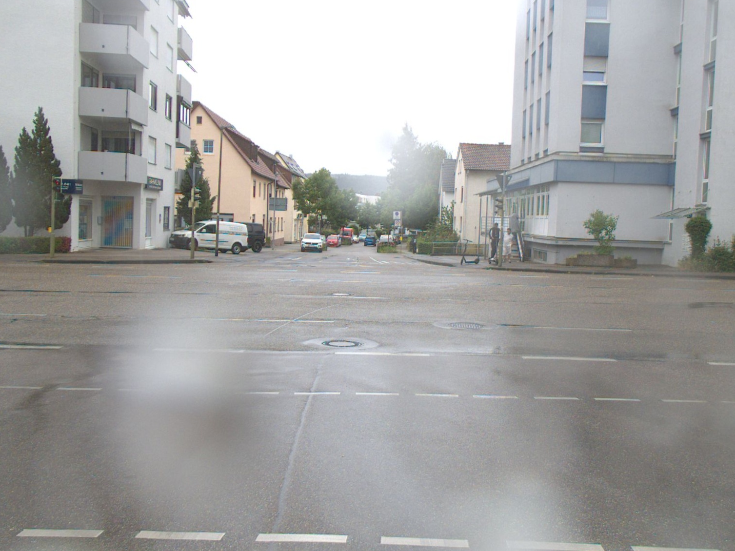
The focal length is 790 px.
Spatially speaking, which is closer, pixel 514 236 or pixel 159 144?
pixel 514 236

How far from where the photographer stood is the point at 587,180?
3720 centimetres

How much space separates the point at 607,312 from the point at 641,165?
20904 millimetres

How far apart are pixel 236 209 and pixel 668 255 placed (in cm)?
3872

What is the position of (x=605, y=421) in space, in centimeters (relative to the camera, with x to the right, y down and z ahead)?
(238, 138, 786)

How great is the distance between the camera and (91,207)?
129 ft

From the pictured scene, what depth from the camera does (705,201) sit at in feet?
110

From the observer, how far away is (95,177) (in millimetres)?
35940

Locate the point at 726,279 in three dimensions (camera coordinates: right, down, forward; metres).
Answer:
(13.04, 0.13, 28.49)

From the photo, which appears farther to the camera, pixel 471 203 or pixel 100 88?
pixel 471 203

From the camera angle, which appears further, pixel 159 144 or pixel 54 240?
pixel 159 144

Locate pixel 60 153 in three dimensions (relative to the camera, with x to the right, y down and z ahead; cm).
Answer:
(-1365, -515, 3506)

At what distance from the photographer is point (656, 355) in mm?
13093

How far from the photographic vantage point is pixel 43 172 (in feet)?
110

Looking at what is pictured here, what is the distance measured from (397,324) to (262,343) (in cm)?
338

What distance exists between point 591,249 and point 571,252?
1.00 metres

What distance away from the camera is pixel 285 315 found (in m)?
17.0

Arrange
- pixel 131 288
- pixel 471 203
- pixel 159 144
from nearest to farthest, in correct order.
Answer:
pixel 131 288 < pixel 159 144 < pixel 471 203

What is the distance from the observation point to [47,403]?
851cm

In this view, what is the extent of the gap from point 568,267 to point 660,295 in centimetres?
1073

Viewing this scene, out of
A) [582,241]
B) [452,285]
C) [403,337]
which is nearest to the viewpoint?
[403,337]

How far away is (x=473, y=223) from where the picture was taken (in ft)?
245

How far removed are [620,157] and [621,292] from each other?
1584 cm
